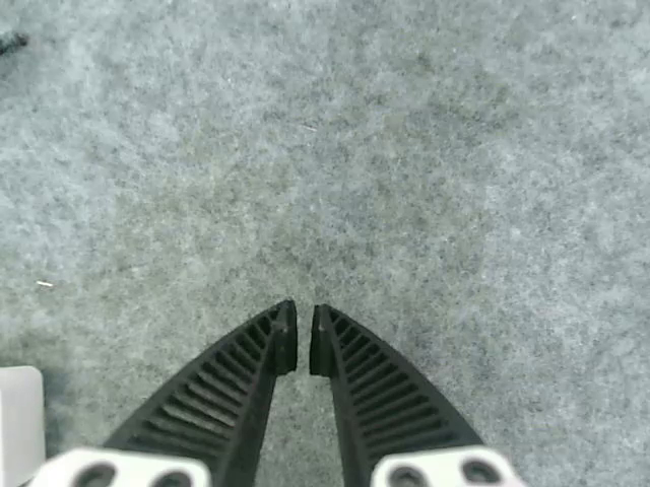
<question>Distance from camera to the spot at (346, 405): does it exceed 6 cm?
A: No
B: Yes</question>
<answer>B</answer>
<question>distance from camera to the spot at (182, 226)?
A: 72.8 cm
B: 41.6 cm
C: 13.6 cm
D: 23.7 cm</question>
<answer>C</answer>
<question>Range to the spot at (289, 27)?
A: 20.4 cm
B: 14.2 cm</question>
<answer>B</answer>
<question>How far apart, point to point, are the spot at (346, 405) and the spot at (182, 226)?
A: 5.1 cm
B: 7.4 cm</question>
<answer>B</answer>
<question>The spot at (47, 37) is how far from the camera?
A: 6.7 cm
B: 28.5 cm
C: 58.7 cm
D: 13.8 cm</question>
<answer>D</answer>
